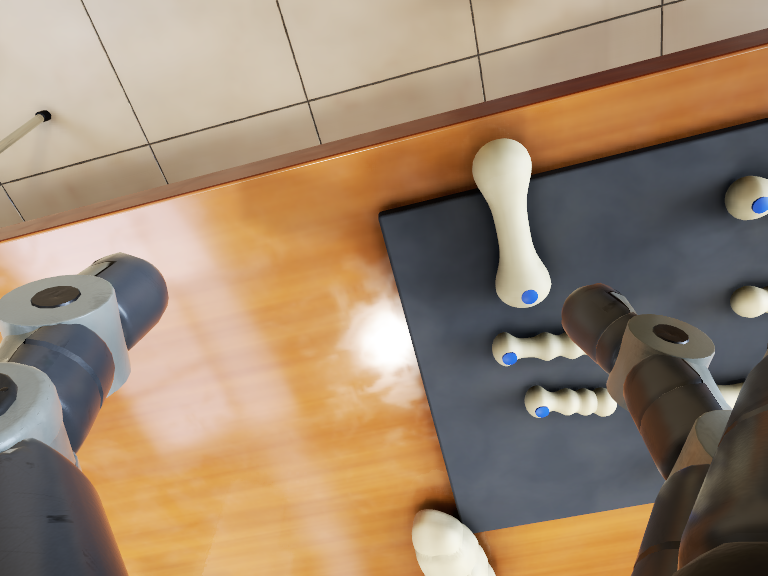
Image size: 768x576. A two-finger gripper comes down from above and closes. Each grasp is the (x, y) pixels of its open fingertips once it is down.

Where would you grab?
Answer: [[470, 230], [547, 210]]

